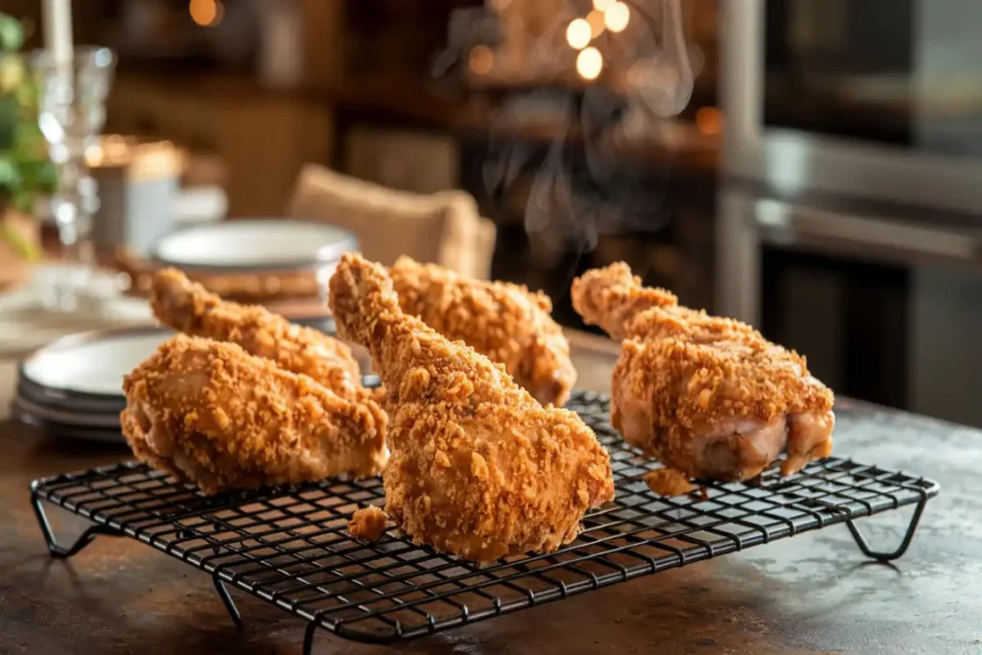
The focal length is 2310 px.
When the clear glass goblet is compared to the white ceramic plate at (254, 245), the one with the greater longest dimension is the clear glass goblet.
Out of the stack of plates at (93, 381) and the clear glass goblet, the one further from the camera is the clear glass goblet.
